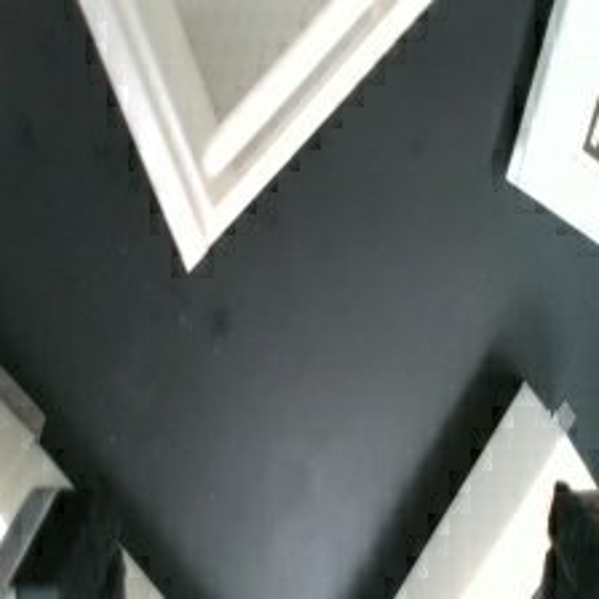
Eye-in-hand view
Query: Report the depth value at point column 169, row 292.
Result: 17.5 centimeters
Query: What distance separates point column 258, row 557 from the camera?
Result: 19.5 centimeters
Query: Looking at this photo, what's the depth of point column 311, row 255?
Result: 17.6 centimeters
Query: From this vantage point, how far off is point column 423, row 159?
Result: 17.1 centimeters
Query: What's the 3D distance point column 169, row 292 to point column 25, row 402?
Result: 6.7 centimeters
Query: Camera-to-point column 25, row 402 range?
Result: 17.8 centimeters
